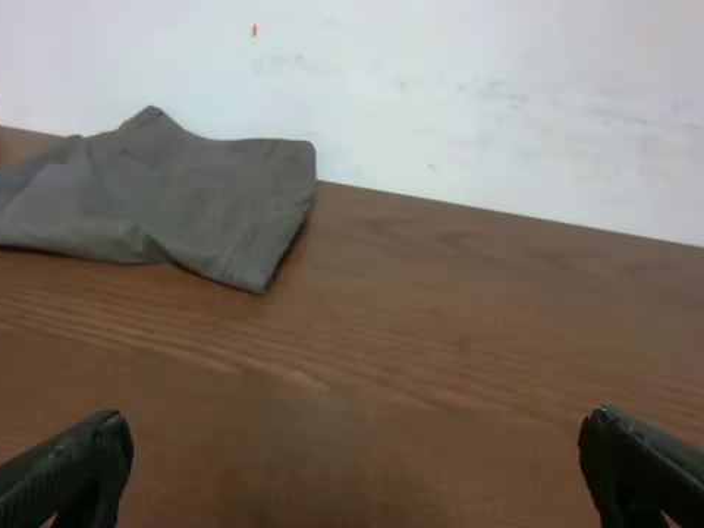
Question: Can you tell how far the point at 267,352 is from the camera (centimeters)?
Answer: Roughly 34.2 centimeters.

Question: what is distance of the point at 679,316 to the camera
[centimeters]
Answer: Roughly 45.3 centimeters.

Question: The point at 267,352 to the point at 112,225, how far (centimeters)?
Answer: Roughly 18.1 centimeters.

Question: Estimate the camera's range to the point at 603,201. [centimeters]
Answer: Roughly 57.3 centimeters.

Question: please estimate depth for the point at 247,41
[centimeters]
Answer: Roughly 52.3 centimeters.

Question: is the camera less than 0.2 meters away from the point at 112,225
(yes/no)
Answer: No.

